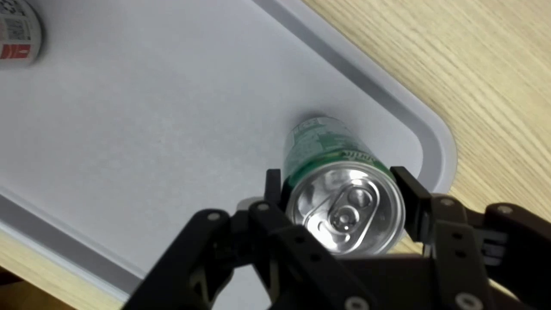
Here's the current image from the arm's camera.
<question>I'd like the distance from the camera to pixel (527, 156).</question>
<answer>Around 9.9 inches</answer>
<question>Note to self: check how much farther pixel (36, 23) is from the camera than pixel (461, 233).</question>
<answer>Around 5.1 inches</answer>
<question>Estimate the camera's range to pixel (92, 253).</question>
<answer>Around 11.6 inches</answer>
